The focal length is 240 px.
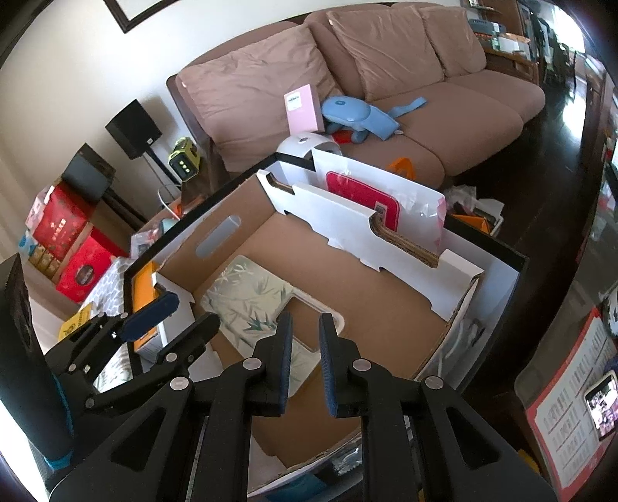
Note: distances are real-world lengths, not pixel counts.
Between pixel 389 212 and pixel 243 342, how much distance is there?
168mm

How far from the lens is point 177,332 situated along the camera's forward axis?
18.5 cm

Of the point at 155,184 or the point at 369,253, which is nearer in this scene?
the point at 369,253

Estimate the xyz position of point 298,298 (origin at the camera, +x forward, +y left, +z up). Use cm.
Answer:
(19.7, 0.4, -3.5)

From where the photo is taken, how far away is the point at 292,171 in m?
0.314

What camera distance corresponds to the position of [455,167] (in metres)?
0.591

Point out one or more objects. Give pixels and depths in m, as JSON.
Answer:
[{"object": "red-and-white packet", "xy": [367, 193], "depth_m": 0.204}]

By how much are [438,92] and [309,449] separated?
1197 millimetres

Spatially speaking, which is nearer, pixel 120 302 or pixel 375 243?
pixel 375 243

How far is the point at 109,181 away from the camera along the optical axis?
678 mm

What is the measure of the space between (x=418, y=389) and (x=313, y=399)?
0.327 ft

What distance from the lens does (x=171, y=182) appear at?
3.316 ft

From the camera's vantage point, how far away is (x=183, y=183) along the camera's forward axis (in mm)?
578

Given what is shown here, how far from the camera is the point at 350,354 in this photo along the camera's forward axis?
90 millimetres

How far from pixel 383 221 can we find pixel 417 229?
35mm

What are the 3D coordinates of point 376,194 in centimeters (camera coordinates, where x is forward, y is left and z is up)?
(19.6, -6.4, 5.4)

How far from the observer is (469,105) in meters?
0.617

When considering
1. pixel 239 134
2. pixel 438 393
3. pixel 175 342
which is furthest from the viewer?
pixel 239 134
